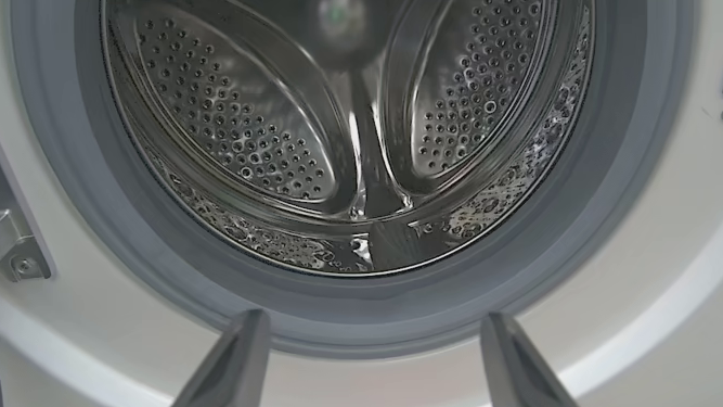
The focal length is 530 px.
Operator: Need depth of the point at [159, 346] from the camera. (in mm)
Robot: 303
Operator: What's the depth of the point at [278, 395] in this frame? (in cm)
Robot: 30.7
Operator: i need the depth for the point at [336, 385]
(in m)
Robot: 0.301
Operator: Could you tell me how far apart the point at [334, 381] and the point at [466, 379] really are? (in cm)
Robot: 7.9
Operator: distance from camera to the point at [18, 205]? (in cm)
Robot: 26.2
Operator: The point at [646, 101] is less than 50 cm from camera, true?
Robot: Yes
